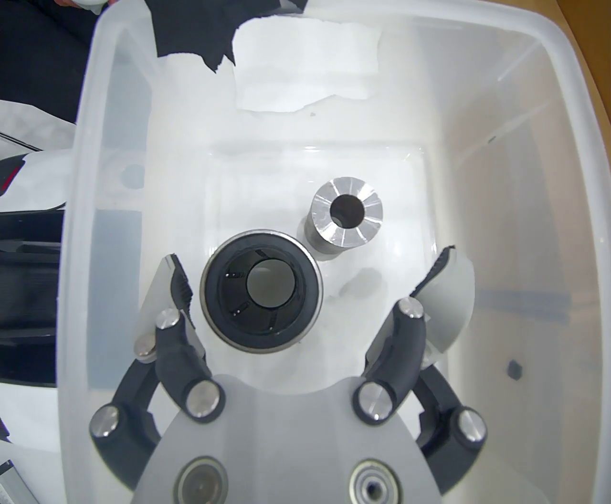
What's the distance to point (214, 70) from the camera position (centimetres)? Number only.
10.9
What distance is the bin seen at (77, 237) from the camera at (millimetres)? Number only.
70
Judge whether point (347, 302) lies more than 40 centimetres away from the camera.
no
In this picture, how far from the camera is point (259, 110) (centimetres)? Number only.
14.0
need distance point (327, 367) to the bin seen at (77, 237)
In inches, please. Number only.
6.0
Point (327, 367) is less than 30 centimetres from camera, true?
yes
